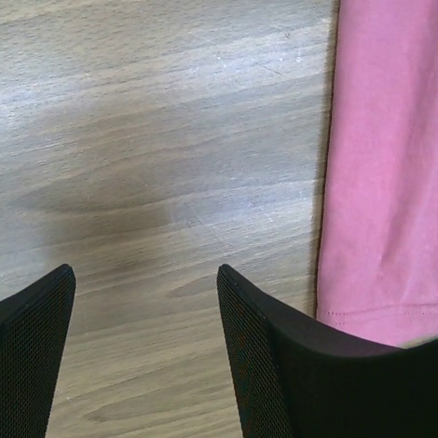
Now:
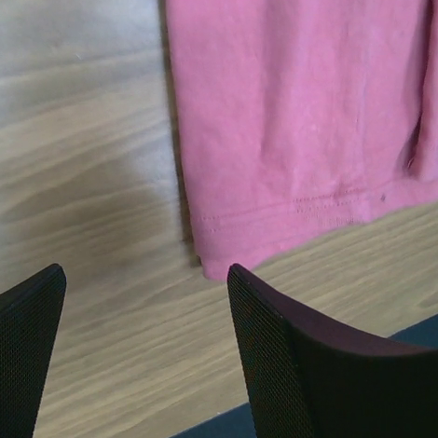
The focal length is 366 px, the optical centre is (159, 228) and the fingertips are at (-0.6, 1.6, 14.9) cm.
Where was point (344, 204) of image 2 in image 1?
out of view
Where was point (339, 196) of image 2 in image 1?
out of view
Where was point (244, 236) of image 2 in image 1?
[361, 331]
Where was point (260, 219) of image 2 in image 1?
[375, 318]
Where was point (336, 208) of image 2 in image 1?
out of view
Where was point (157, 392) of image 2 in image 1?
out of view
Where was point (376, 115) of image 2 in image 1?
out of view
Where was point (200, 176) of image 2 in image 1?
[333, 279]
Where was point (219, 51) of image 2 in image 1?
[364, 186]
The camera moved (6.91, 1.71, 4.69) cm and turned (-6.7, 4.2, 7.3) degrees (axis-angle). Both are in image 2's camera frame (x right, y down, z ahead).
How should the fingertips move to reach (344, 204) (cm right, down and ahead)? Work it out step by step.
In image 1: out of view, so can't triangulate
Estimated depth ≈ 20.0 cm
Right of the camera = (x − centre x) × depth ÷ focal length = (344 − 159) × 20.0 ÷ 366 = 10.1 cm
Down from the camera = (y − centre y) × depth ÷ focal length = (204 − 228) × 20.0 ÷ 366 = -1.3 cm
Offset = (right, down, depth) − fingertips = (10.1, -1.3, 20.0) − (-0.6, 1.6, 14.9) = (10.7, -2.9, 5.1) cm
Between the fingers? no
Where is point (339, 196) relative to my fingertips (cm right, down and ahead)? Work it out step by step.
In image 1: out of view, so can't triangulate
Estimated depth ≈ 20.2 cm
Right of the camera ≈ 10.1 cm
Down from the camera ≈ -1.8 cm
Offset = (right, down, depth) − fingertips = (10.1, -1.8, 20.2) − (-0.6, 1.6, 14.9) = (10.7, -3.4, 5.3) cm
Between the fingers? no
